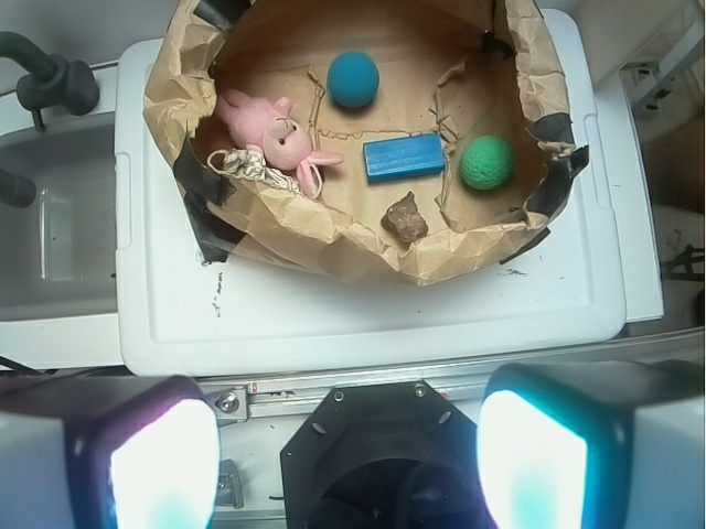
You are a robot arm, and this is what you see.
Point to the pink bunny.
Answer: (275, 135)
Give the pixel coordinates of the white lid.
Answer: (365, 315)
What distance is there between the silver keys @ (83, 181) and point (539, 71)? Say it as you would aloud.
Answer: not visible
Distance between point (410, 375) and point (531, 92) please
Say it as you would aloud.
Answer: eight inches
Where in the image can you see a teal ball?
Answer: (354, 79)
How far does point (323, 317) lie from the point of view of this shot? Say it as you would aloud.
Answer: eleven inches
